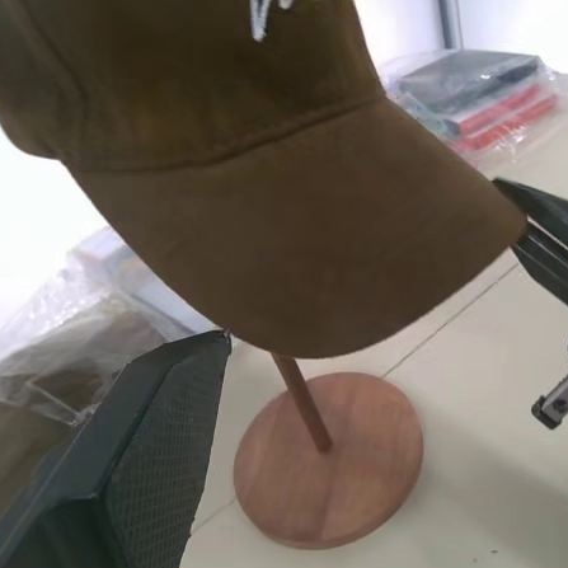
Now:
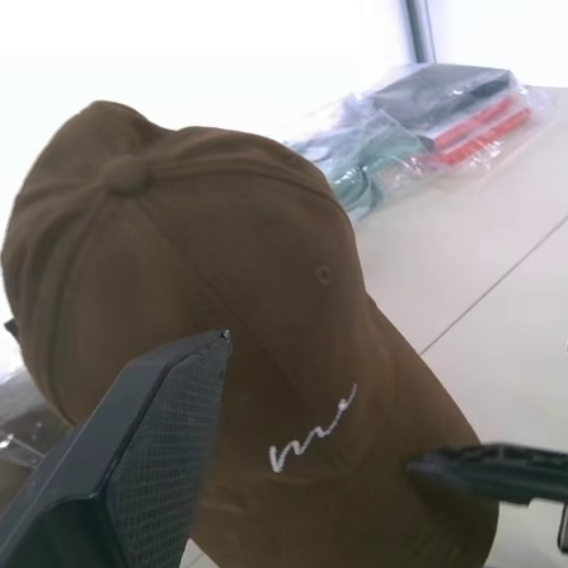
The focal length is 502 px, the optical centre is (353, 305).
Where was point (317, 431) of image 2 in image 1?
moved
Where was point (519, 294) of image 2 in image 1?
hidden
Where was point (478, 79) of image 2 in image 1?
[506, 64]
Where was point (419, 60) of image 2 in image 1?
[448, 47]
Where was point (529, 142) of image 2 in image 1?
[555, 129]
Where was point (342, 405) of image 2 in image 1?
moved
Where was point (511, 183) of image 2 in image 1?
[536, 167]
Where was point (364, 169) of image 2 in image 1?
hidden
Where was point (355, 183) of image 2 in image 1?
hidden
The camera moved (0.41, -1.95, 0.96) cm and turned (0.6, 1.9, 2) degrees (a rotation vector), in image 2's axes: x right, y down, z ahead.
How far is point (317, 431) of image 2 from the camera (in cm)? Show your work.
In image 1: it moved, so can't triangulate
Depth ~ 16.8 cm
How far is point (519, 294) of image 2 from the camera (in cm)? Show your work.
In image 1: hidden, so can't triangulate
Depth ~ 44.5 cm
